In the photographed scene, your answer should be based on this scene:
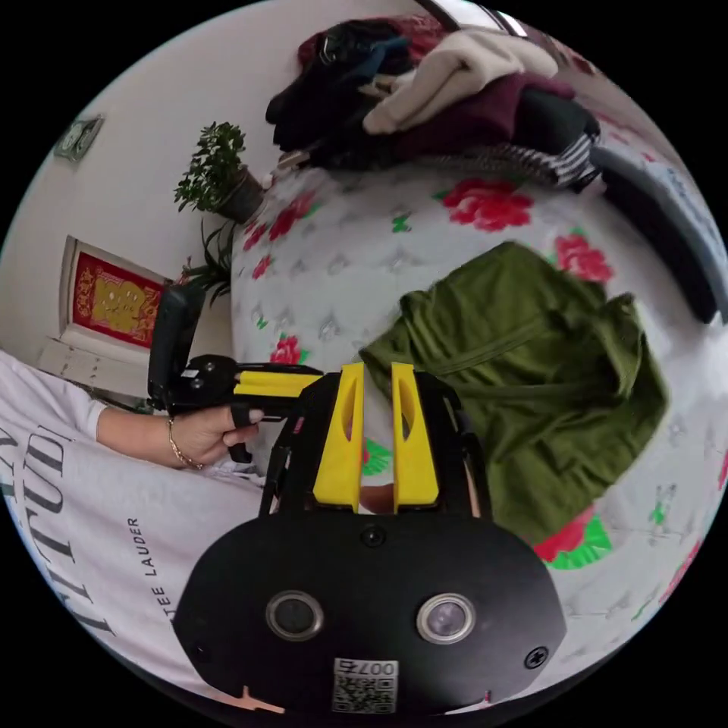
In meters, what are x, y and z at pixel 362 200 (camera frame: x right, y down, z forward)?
(-0.003, -0.356, 0.358)

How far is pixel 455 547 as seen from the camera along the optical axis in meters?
0.040

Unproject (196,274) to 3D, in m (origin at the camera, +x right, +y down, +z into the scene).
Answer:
(-0.917, -0.535, 0.879)

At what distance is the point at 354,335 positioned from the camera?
0.934 feet

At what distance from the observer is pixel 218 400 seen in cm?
14.4

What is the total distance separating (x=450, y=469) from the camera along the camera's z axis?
0.212 ft

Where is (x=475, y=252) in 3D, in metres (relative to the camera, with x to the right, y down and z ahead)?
(0.143, -0.154, 0.225)

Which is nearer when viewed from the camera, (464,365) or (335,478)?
(335,478)

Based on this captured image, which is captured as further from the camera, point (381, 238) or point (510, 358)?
point (381, 238)

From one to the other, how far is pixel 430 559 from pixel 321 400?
0.241 feet

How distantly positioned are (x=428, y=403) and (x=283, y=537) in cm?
7.4

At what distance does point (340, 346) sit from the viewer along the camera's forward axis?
29.2 cm

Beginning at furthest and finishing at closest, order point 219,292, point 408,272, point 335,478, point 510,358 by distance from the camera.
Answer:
1. point 219,292
2. point 408,272
3. point 510,358
4. point 335,478

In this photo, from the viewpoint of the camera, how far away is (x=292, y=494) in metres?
0.060

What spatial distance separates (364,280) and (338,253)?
0.097 m

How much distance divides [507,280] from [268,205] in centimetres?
86.7

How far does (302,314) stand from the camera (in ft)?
1.133

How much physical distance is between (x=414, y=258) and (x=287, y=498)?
30.2cm

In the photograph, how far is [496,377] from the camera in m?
0.176

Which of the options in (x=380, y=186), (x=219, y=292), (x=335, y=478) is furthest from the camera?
(x=219, y=292)

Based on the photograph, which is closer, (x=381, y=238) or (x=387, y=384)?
(x=387, y=384)

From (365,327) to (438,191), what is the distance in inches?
11.13

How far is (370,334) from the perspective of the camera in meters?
0.273
